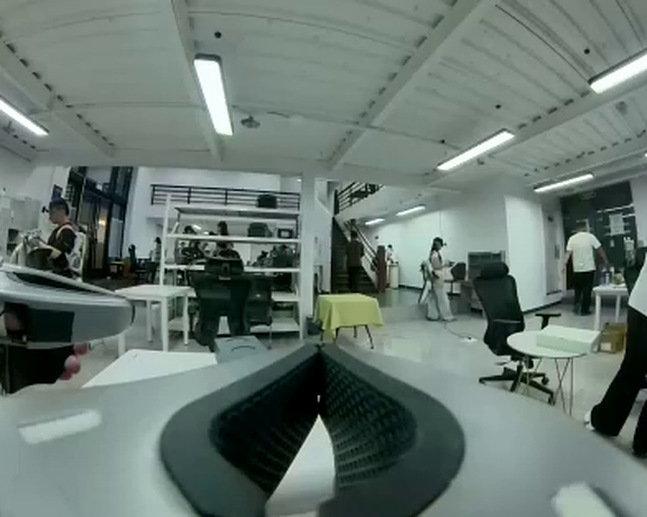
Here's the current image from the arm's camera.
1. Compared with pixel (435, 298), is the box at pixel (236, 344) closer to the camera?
yes
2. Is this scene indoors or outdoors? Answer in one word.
Indoors
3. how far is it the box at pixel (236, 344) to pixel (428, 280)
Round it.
roughly 4.2 meters
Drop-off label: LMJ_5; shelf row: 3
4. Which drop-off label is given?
The drop-off label is LMJ_5.
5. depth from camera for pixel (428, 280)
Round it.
roughly 4.4 meters
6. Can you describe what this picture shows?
It shows a bright indoor workspace with people, tables, office chairs and white shelving, seen past a dark gripper in the foreground.
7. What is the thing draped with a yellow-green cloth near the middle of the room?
It is a table covered with a cloth.
